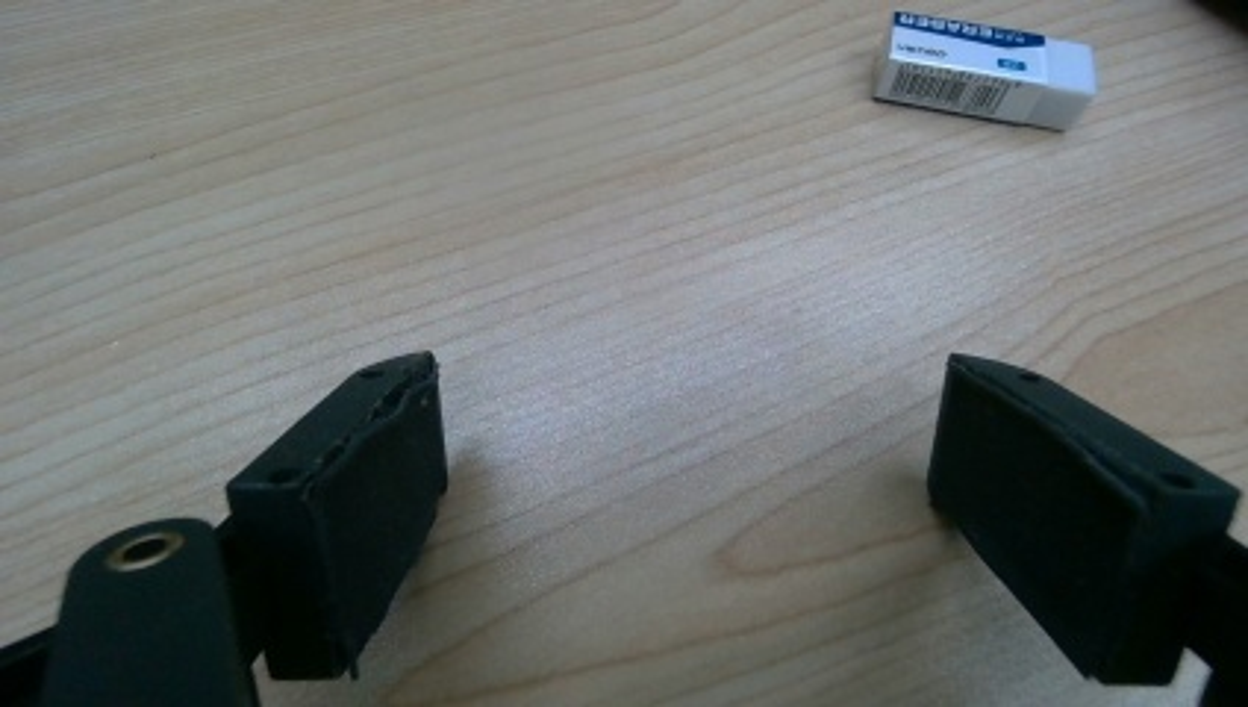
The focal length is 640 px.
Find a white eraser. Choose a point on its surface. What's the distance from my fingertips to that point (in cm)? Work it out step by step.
Where the fingertips would meet: pixel (678, 396), depth ≈ 11.4 cm
White eraser: pixel (981, 69), depth ≈ 13.4 cm
Ahead = object depth − fingertip depth = 13.4 − 11.4 = 2.0 cm
Right of the fingertips ≈ 6.6 cm
Down from the fingertips ≈ -6.8 cm
Straight-line distance = √(ahead² + right² + down²) = √(2.0² + 6.6² + (-6.8)²) = 9.7 cm
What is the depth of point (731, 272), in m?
0.124
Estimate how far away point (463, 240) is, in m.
0.127
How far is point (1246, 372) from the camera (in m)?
0.113
